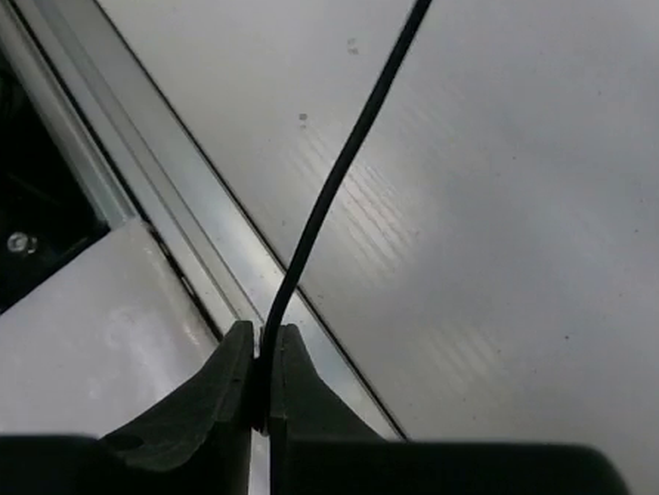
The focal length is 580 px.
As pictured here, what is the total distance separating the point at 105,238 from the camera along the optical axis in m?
0.258

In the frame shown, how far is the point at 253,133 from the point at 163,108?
5.1cm

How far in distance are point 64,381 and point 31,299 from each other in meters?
0.043

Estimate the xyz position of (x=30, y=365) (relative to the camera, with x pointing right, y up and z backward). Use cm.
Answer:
(-13.5, -5.3, -25.0)

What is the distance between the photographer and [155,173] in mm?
272

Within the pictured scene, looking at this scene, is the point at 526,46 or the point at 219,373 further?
the point at 526,46

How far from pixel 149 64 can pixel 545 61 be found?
0.186 metres

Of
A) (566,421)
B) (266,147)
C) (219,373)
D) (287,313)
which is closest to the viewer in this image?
(219,373)

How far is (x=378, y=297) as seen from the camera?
23.5 centimetres

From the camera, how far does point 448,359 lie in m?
0.223

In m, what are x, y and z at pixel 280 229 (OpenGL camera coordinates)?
(-0.022, 0.008, -0.251)

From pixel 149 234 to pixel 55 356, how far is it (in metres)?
0.069

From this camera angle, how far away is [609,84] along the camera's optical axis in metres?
0.242

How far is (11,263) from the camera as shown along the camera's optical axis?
0.865ft

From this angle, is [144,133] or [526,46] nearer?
[526,46]

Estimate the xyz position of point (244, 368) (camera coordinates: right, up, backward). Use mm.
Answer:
(-16, -23, -108)

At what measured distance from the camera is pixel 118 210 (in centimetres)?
26.4

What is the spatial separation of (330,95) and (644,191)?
13.4 cm

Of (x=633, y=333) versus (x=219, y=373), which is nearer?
(x=219, y=373)

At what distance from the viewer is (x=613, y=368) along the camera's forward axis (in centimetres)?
21.2

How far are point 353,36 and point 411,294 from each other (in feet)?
0.408

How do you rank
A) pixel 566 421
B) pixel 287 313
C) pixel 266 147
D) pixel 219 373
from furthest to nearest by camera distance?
pixel 266 147, pixel 287 313, pixel 566 421, pixel 219 373

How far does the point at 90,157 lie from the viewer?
10.84 inches
